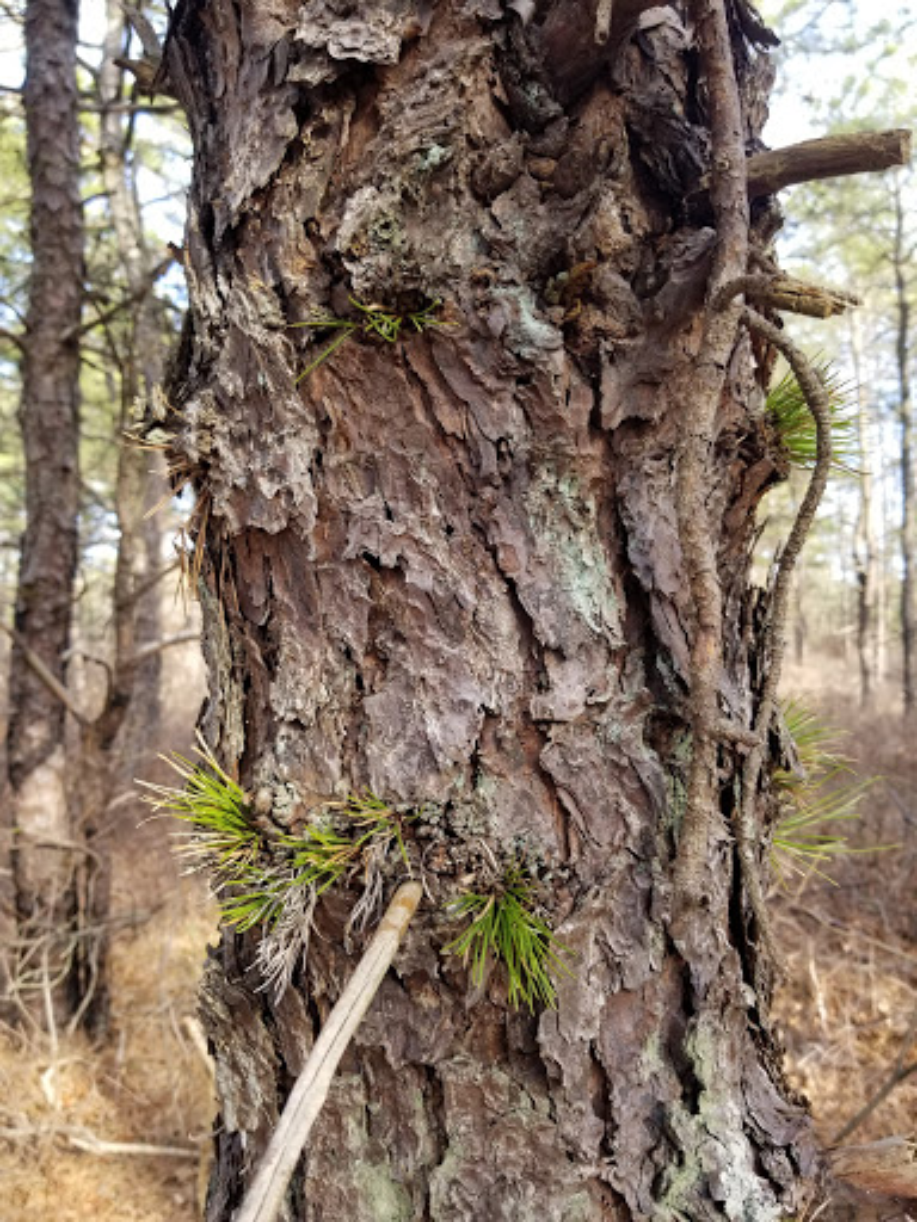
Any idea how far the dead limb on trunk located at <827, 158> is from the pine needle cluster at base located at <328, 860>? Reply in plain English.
The straight-line distance between the dead limb on trunk located at <827, 158> and the pine needle cluster at base located at <328, 860> is 43.2 centimeters.
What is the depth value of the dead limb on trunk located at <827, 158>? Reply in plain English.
From the look of it, the dead limb on trunk located at <827, 158> is 48.7 centimeters from the camera.
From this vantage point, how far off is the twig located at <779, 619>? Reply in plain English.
Measured from the camera, the twig located at <779, 619> is 52.0 centimeters away.
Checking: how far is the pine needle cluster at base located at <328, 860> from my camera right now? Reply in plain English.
Seen from the camera, the pine needle cluster at base located at <328, 860> lies at a depth of 47.5 centimeters.
